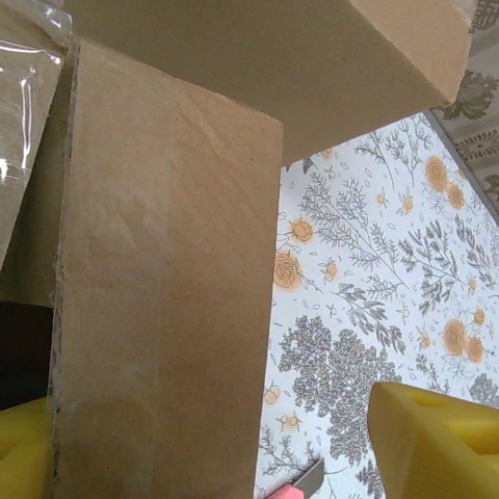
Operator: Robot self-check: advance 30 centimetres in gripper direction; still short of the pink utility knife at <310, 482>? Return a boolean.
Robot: False
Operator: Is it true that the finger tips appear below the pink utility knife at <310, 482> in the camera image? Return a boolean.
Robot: False.
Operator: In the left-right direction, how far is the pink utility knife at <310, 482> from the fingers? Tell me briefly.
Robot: Approximately 6 centimetres to the right.
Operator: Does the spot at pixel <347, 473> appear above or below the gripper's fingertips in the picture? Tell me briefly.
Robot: In the picture, the spot at pixel <347, 473> is below the gripper's fingertips.
